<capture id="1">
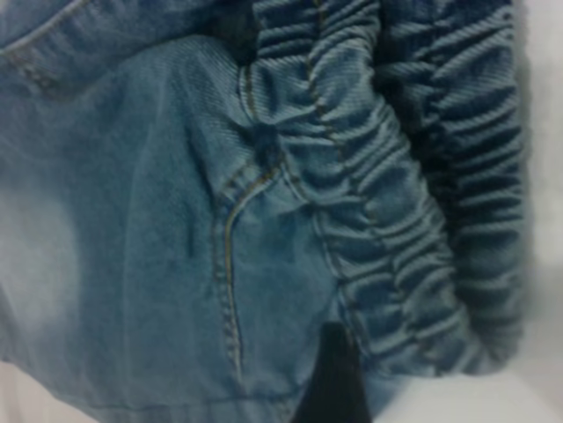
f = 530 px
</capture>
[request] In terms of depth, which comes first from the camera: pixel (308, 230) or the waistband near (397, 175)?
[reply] waistband near (397, 175)
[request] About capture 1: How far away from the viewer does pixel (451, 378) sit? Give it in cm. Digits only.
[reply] 15.9
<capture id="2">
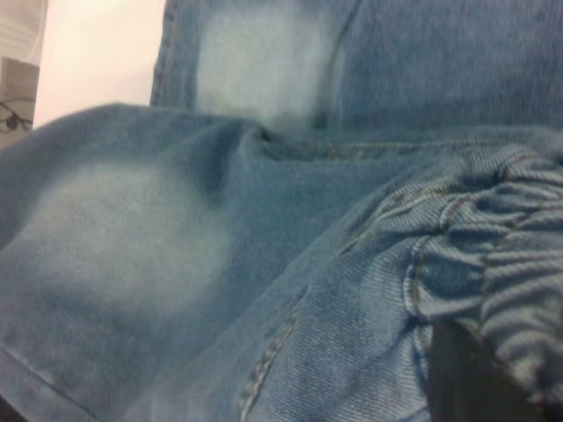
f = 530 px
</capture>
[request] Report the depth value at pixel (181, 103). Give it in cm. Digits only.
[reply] 49.2
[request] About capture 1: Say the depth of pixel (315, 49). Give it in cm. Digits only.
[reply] 14.1
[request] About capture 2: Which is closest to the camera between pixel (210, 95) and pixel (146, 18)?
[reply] pixel (210, 95)
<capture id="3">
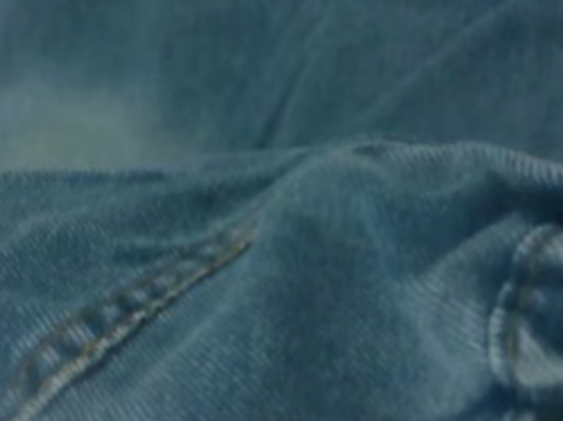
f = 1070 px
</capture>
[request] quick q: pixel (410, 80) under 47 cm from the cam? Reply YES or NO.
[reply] YES
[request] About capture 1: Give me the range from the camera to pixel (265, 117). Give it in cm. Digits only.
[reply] 15.7
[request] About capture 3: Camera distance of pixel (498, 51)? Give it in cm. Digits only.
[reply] 27.9
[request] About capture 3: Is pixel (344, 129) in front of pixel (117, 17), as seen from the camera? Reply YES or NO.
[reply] YES
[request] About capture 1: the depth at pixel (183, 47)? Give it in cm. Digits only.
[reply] 17.6
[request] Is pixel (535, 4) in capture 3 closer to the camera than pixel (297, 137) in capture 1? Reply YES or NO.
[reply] NO
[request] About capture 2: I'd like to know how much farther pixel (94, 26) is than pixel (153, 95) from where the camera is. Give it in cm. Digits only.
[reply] 14.3
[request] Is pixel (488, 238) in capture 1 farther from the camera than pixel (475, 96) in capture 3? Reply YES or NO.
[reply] NO
